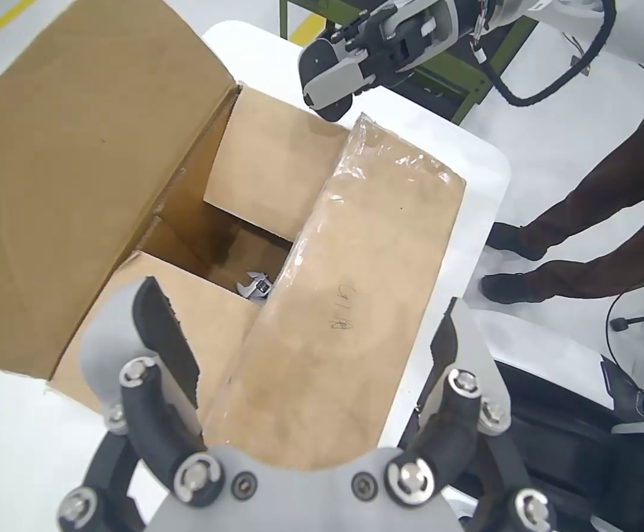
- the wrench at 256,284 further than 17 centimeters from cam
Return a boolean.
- True
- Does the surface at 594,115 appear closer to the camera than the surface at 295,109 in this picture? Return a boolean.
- False
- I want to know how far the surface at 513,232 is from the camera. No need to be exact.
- 111 centimeters.
